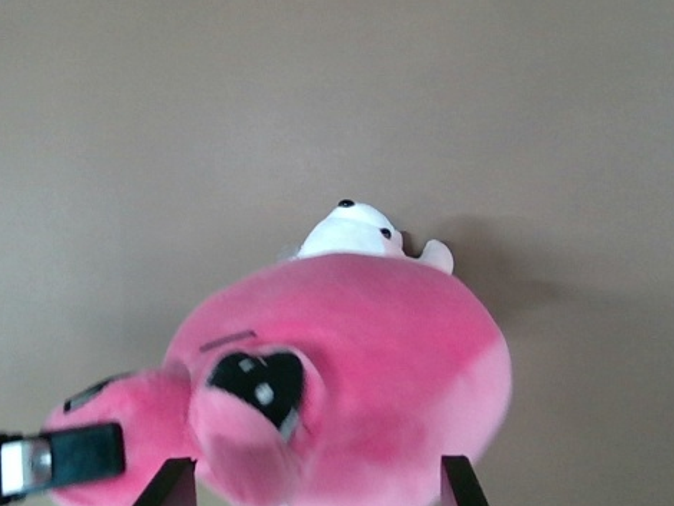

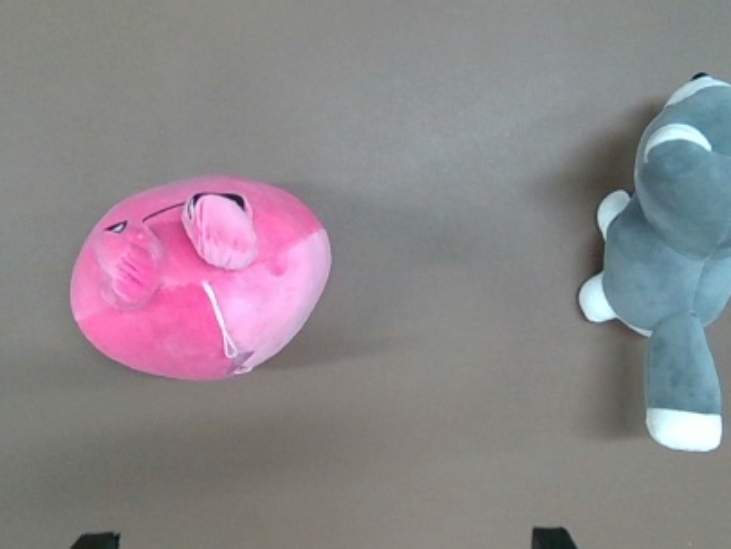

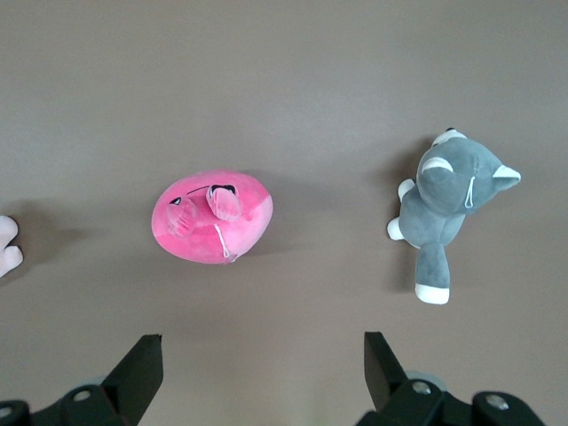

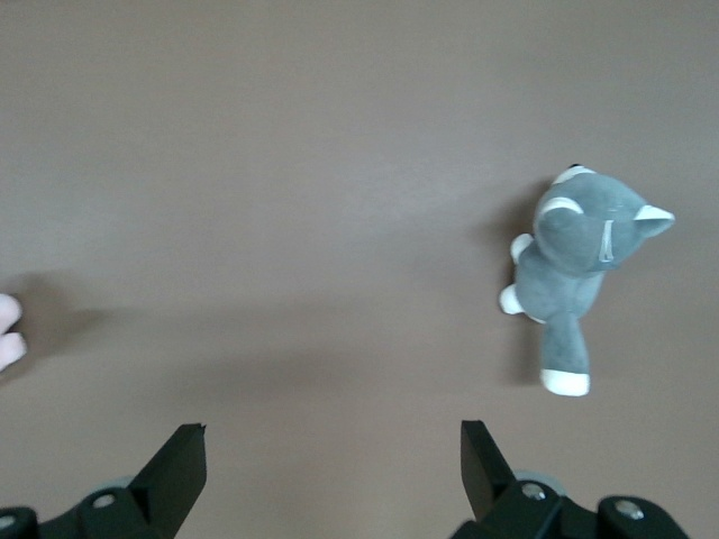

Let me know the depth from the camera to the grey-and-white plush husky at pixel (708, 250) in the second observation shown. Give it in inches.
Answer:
19.1 in.
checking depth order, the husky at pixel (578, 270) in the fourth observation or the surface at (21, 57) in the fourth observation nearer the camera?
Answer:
The husky at pixel (578, 270) in the fourth observation.
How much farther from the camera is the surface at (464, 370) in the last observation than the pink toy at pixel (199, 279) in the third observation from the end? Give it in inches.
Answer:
7.0 in.
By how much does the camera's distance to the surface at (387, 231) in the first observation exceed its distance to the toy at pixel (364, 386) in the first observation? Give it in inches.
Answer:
11.6 in.
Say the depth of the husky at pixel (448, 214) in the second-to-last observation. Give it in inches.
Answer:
20.3 in.
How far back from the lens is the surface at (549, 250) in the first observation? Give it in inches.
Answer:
20.7 in.
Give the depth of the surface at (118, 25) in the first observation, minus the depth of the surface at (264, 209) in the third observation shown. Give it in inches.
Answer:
11.6 in.
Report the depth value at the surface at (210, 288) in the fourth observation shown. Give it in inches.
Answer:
23.9 in.
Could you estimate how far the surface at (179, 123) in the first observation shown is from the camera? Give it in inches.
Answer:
30.5 in.
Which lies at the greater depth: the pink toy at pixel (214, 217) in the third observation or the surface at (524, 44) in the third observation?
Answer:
The surface at (524, 44) in the third observation.
